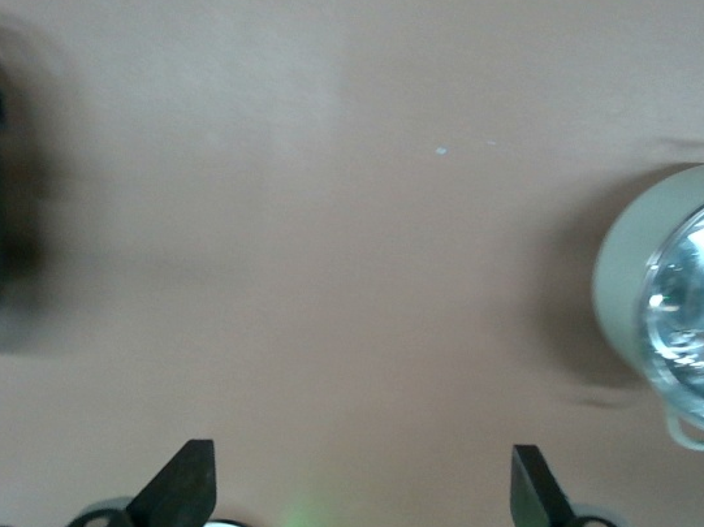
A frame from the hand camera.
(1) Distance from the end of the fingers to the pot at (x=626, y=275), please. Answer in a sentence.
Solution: The pot at (x=626, y=275) sits 394 millimetres from the gripper's fingertips.
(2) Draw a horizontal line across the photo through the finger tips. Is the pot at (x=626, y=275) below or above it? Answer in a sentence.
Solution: In the photo, the pot at (x=626, y=275) is above the finger tips.
